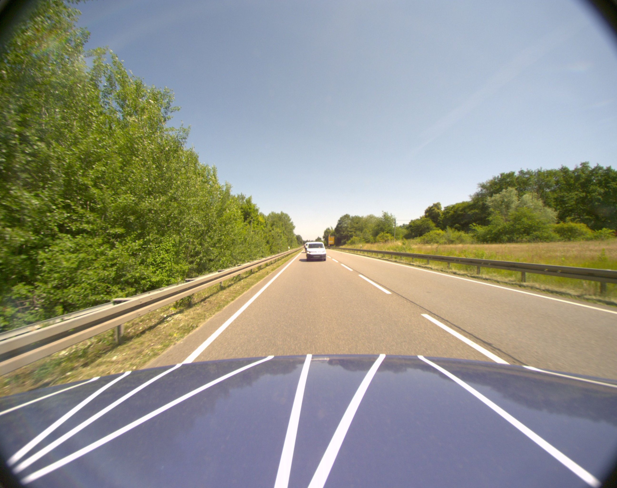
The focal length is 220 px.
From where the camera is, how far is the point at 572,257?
10.7 metres

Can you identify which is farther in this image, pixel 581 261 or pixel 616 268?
pixel 581 261

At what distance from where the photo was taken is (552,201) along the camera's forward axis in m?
42.7

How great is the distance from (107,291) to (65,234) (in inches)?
71.3

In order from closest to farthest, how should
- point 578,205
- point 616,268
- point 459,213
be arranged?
point 616,268, point 578,205, point 459,213

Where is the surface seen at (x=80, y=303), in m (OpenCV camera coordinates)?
(-4.39, 1.09, 4.14)

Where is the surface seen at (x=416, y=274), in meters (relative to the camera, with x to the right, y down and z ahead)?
(5.29, 1.39, 10.77)

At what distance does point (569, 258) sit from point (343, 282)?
34.4ft

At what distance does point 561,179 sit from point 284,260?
5926 cm

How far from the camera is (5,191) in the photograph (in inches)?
158

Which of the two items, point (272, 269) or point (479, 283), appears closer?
point (479, 283)

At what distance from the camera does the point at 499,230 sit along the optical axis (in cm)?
3407

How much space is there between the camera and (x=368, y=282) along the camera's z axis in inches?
348

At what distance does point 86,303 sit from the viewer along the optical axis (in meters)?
4.25

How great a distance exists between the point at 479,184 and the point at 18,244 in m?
75.2

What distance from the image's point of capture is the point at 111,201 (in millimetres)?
5251

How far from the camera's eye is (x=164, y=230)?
7.82 meters

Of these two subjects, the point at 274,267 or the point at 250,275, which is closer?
the point at 250,275

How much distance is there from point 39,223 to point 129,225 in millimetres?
1420

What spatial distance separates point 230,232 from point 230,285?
7221 mm

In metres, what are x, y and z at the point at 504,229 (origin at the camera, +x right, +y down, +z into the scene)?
(31.17, -2.65, 34.62)

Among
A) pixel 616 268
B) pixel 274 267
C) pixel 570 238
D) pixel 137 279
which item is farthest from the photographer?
pixel 570 238

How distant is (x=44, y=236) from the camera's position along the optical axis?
4279mm
